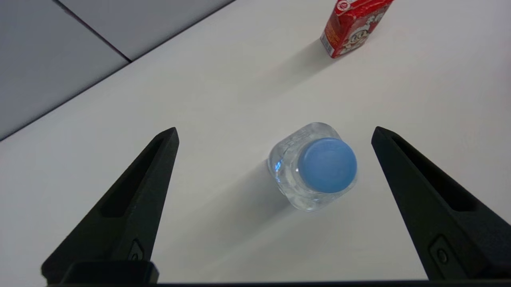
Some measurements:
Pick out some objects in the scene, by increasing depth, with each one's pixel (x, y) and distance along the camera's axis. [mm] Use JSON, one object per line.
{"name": "clear plastic bottle", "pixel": [312, 166], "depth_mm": 147}
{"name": "red carton box", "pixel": [351, 22], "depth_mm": 261}

